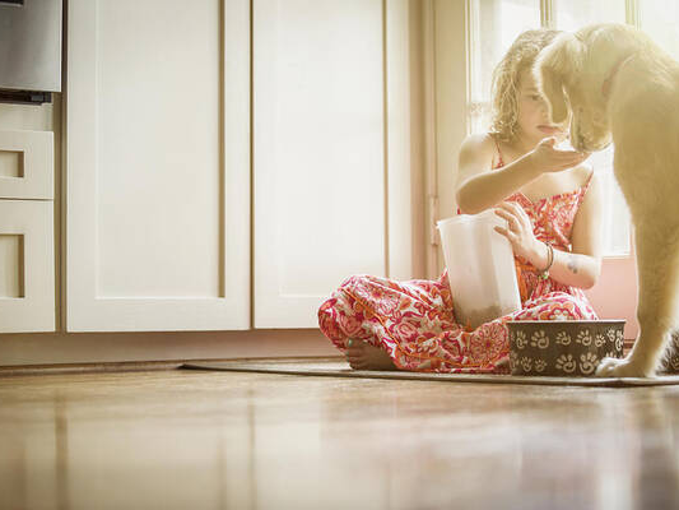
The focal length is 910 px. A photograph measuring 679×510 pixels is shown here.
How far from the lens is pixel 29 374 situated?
6.63ft

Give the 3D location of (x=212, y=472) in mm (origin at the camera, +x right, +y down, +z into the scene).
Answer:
(-90, 153, 643)

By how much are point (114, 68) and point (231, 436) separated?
169 centimetres

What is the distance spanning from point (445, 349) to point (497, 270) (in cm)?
18

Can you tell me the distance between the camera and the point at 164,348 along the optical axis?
2398 millimetres

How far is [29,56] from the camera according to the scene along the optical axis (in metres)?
2.19

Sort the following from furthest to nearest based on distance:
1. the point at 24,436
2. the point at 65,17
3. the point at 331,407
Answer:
1. the point at 65,17
2. the point at 331,407
3. the point at 24,436

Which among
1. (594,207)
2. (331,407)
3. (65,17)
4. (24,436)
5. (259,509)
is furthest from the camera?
(65,17)

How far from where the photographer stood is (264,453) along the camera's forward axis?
0.74 meters

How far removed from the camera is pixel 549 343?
1.49 m

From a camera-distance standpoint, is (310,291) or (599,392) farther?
(310,291)

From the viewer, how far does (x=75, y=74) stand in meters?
2.28

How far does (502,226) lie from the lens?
177cm

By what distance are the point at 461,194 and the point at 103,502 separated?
1.37 meters

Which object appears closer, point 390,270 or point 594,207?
point 594,207

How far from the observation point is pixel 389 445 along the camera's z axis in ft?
2.52

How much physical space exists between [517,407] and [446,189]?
5.58 ft

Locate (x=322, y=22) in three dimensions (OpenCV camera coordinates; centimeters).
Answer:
(-5, -67, 262)

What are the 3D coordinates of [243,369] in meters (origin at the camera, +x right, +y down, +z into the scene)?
(-0.21, 0.25, 1.96)

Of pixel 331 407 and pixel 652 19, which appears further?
pixel 652 19

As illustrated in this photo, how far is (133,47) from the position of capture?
236cm

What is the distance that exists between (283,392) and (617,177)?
592mm

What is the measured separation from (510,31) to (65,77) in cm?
120
